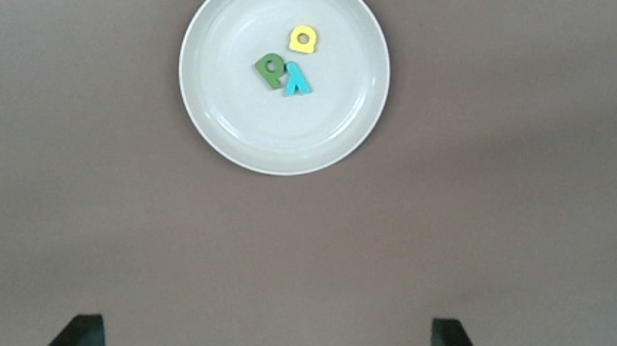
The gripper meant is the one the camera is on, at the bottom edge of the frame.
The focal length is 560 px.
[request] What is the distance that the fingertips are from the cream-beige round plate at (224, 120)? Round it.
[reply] The straight-line distance between the gripper tips and the cream-beige round plate at (224, 120) is 0.40 m.
